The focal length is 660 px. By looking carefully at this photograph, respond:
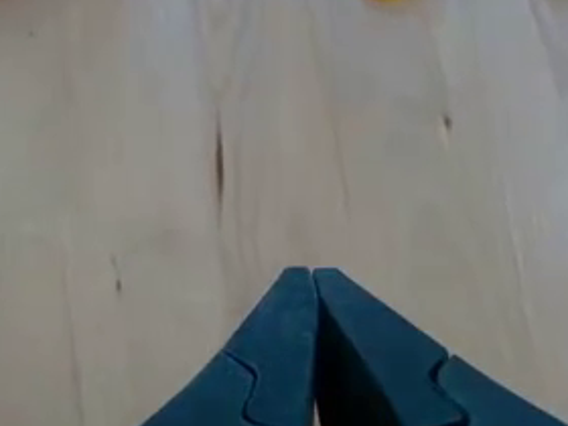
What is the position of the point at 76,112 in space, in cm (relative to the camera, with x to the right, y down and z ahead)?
(-7.2, -3.4, 21.9)

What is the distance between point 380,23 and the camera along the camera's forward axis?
0.26 m

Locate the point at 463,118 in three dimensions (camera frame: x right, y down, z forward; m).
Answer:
(0.066, -0.036, 0.251)

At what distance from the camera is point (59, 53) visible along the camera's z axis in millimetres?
224

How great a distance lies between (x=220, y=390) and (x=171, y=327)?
0.470 ft

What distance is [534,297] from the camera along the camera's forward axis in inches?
9.25

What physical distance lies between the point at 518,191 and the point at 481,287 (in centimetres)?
4.0

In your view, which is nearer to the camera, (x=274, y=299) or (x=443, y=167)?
(x=274, y=299)

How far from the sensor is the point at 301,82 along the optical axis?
24.1cm

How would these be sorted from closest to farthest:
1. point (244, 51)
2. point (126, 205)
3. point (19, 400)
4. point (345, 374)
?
point (345, 374) → point (19, 400) → point (126, 205) → point (244, 51)

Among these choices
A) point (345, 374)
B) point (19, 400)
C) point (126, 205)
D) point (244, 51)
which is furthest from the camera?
point (244, 51)

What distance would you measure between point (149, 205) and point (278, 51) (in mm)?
77

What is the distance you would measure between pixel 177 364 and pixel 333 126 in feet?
0.33

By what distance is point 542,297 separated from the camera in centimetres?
23.5

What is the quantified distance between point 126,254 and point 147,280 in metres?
0.01

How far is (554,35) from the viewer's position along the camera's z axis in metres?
0.27

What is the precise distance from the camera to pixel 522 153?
0.826 feet

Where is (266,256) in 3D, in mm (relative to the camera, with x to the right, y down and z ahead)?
(-6, 14, 219)

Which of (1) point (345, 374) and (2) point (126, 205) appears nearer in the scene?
(1) point (345, 374)

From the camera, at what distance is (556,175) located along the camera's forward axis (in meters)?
0.25

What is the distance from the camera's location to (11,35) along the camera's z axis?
0.22 meters

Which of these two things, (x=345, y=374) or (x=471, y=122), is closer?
(x=345, y=374)

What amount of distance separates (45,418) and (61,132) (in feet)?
0.30
